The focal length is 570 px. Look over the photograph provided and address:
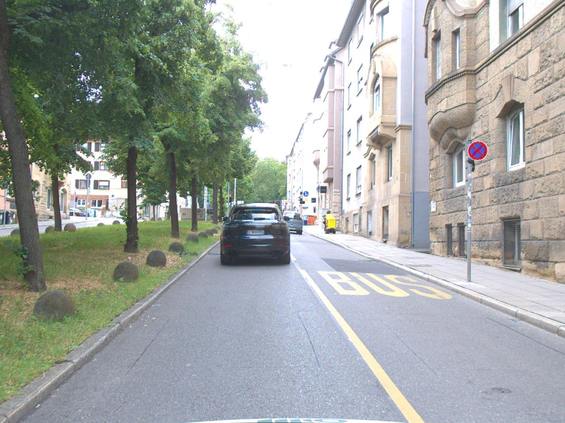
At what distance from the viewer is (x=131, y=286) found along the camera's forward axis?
10.4m

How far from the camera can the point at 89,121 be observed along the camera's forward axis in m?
12.0

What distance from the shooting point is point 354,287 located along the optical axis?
11455 mm

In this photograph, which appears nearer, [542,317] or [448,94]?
[542,317]

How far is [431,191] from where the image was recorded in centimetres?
2144

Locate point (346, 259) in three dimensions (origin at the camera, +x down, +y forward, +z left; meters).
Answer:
(1.52, 19.09, -2.13)

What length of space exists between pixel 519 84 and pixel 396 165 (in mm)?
13148

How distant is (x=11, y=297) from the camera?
805 cm

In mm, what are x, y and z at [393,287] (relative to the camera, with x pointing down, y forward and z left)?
(1507, 11950, -2322)

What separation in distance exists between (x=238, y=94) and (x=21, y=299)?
1638cm

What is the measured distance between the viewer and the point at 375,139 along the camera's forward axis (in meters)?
30.4

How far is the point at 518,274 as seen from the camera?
13591mm

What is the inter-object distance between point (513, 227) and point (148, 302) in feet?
33.9

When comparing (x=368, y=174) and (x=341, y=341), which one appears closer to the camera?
(x=341, y=341)

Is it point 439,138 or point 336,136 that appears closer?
point 439,138

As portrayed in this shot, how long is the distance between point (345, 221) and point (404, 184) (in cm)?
1583

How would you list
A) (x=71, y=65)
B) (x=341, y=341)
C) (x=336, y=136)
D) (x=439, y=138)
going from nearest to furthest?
(x=341, y=341), (x=71, y=65), (x=439, y=138), (x=336, y=136)

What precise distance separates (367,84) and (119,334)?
26.3 meters

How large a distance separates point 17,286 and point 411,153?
20.6 m

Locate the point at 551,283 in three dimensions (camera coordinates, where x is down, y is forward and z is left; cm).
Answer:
(143, 1193, -558)

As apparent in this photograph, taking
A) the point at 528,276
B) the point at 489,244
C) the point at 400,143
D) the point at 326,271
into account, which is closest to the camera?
the point at 528,276

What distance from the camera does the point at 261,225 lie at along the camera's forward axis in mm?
15094

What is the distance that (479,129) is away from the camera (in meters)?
17.0
